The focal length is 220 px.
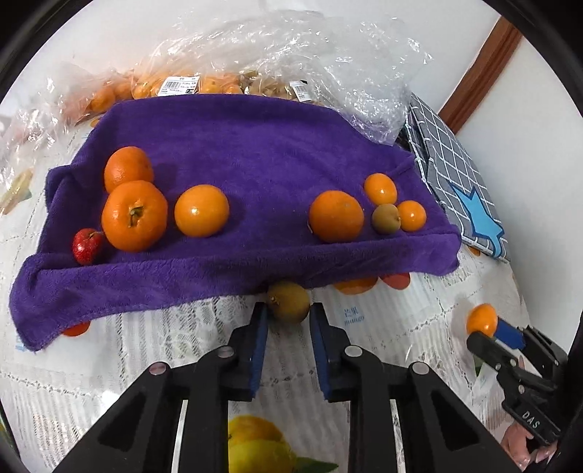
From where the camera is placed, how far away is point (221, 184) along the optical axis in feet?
0.54

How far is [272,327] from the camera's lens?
127 mm

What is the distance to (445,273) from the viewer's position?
0.19 metres

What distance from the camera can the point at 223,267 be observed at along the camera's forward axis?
0.10 metres

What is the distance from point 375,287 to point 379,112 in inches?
9.38

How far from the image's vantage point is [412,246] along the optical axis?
14.6cm

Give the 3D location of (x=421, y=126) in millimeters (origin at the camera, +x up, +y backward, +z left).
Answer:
(209, -279, -221)

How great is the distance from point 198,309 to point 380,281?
5.31 inches

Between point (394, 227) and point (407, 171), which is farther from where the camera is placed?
point (407, 171)

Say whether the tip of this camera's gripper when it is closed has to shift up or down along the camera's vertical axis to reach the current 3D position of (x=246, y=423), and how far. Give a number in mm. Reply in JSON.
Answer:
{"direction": "down", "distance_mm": 56}

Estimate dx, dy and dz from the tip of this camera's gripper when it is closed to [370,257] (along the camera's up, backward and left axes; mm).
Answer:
(32, -4, -52)

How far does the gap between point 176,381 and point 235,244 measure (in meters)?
0.10

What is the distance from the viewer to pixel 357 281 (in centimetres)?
16.1

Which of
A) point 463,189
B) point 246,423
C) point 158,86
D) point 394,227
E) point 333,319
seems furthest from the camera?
point 463,189

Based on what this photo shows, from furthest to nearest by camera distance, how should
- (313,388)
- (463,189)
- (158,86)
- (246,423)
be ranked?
(463,189) > (158,86) > (313,388) > (246,423)

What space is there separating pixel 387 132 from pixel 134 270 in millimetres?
296

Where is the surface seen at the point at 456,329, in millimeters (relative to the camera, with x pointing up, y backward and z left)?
(-74, -163, -164)

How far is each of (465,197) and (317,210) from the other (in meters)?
0.31

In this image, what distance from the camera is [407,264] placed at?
165mm

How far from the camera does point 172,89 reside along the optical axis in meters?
0.21

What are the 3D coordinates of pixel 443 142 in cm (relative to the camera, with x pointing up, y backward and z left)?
(21.1, -31.1, -29.8)

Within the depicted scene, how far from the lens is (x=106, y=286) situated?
0.08m

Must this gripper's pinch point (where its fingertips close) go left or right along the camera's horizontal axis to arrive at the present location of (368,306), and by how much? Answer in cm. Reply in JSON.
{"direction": "right", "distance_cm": 5.9}

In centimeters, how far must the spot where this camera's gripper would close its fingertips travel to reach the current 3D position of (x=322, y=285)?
3.2

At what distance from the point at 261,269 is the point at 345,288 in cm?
7.4

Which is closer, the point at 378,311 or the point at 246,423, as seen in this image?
the point at 246,423

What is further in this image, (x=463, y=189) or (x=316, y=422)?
(x=463, y=189)
